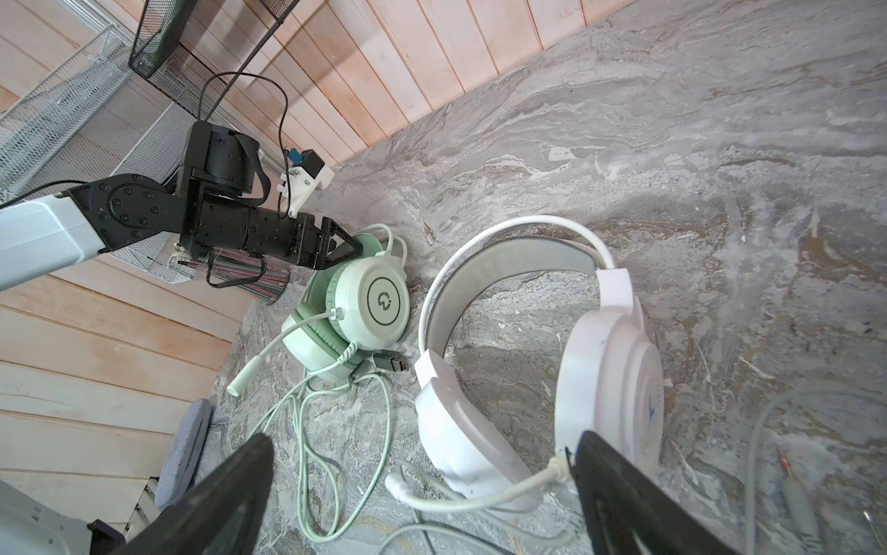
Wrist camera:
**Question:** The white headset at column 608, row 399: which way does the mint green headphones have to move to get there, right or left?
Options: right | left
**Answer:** right

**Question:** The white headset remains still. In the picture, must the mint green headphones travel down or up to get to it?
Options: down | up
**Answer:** down

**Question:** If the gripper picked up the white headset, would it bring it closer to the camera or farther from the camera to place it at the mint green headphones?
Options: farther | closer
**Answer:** farther

